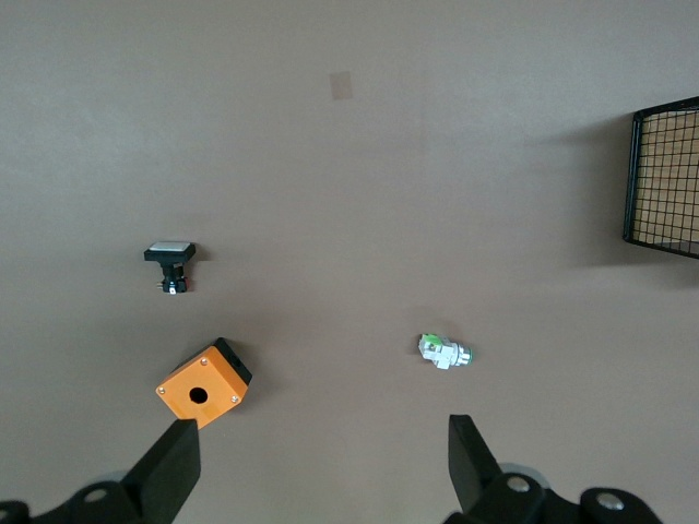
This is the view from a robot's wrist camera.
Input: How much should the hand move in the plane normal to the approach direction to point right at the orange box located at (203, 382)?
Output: 6.6 inches to the left / 4.1 inches down
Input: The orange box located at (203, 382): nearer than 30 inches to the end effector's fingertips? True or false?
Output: True
